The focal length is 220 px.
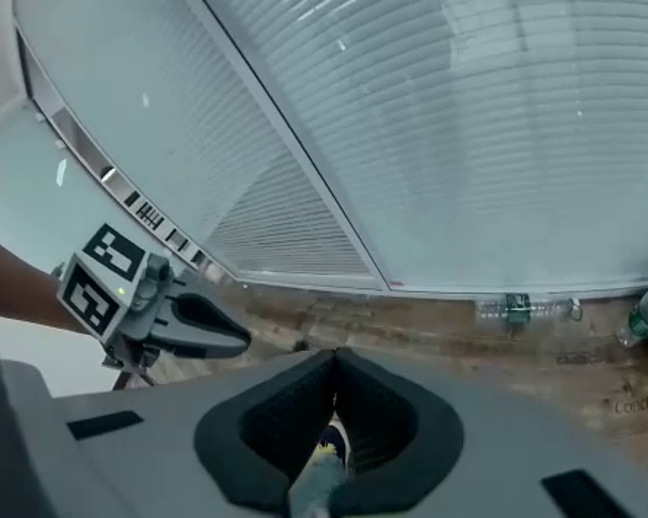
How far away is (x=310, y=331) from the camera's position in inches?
37.69

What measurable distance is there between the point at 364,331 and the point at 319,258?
0.34 metres

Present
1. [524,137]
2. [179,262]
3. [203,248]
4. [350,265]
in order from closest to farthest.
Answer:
[524,137], [350,265], [203,248], [179,262]

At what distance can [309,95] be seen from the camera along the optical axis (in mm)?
360

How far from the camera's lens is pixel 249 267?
4.151 feet

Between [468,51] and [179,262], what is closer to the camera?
[468,51]

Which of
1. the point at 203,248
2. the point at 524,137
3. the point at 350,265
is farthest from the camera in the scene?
the point at 203,248

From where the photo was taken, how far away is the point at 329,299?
1.02 meters

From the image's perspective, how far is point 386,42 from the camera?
0.789 ft

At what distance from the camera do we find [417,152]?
0.38 metres

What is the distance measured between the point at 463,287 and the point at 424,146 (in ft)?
1.71

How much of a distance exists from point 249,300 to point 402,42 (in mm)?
1366

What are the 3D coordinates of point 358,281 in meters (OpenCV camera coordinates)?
(0.147, 0.096, 0.921)

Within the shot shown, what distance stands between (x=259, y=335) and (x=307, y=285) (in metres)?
0.36

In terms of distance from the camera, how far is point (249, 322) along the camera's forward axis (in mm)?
1200

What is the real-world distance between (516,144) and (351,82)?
1.037ft

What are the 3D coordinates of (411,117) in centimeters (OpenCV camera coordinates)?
(15.4, -25.2, 32.8)

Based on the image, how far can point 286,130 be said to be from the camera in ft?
1.40

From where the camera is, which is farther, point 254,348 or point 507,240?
point 254,348

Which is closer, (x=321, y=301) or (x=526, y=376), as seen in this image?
(x=526, y=376)

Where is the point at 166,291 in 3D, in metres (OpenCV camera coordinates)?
(-0.181, 0.040, 0.226)

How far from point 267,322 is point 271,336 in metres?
0.10

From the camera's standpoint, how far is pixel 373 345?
77.0 cm
